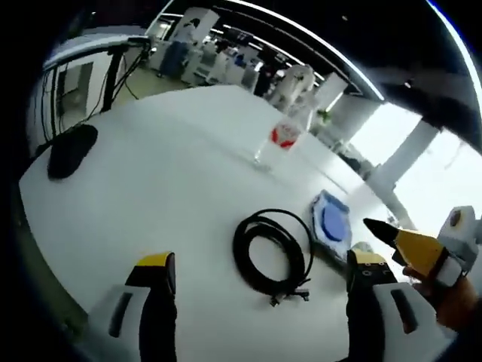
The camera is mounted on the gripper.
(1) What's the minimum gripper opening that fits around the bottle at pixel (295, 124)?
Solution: 0.05m
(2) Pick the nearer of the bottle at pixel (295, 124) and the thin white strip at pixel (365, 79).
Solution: the bottle
